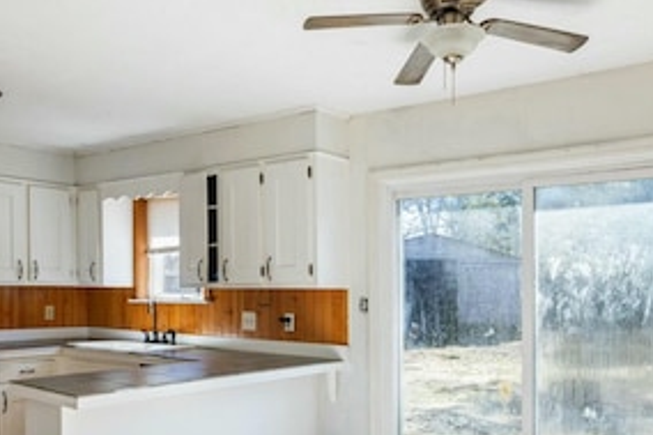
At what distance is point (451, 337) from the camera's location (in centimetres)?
415

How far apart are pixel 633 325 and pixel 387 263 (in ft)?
4.77

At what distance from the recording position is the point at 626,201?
11.9 feet

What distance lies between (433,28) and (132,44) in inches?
57.6

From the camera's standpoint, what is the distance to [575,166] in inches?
146

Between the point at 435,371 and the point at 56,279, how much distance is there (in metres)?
3.18

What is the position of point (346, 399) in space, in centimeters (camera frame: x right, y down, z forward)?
(12, 117, 443)

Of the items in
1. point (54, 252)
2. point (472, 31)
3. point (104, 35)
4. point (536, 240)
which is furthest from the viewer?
point (54, 252)

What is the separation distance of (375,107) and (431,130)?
380 millimetres

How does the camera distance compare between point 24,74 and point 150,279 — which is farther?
point 150,279

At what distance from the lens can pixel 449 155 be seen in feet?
13.7

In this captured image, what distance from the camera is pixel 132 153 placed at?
5.47 metres

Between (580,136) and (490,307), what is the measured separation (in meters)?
1.02

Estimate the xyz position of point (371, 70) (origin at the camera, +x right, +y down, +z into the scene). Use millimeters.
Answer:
(223, -722, 3698)

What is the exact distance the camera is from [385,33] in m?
3.18

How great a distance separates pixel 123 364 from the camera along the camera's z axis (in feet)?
15.8

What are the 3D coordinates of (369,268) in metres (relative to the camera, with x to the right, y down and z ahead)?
(0.26, 0.33, 4.40)

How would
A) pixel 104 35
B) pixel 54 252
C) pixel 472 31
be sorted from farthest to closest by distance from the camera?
pixel 54 252 > pixel 104 35 > pixel 472 31

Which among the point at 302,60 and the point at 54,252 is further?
the point at 54,252

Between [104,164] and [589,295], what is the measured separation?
379 cm

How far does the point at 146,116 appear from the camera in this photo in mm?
4637

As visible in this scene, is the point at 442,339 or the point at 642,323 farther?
the point at 442,339

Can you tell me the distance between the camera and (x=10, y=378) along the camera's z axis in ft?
16.2
